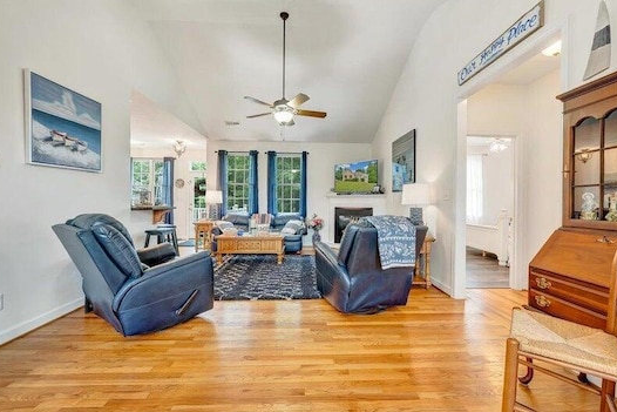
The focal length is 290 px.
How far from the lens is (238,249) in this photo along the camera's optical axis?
16.1 ft

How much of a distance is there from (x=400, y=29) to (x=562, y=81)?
9.87 ft

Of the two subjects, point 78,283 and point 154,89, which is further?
point 154,89

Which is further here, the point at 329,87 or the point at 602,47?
the point at 329,87

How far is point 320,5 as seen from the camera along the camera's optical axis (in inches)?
149

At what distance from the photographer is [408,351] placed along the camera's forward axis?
7.15ft

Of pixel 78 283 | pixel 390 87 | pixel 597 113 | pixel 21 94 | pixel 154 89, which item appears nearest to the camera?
pixel 597 113

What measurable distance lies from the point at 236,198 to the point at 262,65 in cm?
352

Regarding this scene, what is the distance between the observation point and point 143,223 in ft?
15.3

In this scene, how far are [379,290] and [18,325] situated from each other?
312 centimetres

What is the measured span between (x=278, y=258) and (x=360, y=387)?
3.38 m

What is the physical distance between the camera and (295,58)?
16.5 ft

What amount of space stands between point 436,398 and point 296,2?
4.36m

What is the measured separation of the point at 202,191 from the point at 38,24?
5846 mm

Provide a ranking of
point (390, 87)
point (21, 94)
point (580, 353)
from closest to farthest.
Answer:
1. point (580, 353)
2. point (21, 94)
3. point (390, 87)

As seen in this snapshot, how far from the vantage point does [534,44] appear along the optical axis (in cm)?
224

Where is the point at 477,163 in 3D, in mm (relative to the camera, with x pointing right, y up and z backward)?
(4164, 1035, -7046)

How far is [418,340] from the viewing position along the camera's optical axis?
2347 millimetres

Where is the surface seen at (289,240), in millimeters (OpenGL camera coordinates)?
(-388, -687, -5847)

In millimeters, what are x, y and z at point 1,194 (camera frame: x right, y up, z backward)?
(-2421, 92, -2315)

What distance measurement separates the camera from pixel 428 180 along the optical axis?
4.05m

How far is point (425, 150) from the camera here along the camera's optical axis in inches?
165

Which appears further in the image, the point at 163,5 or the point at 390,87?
the point at 390,87
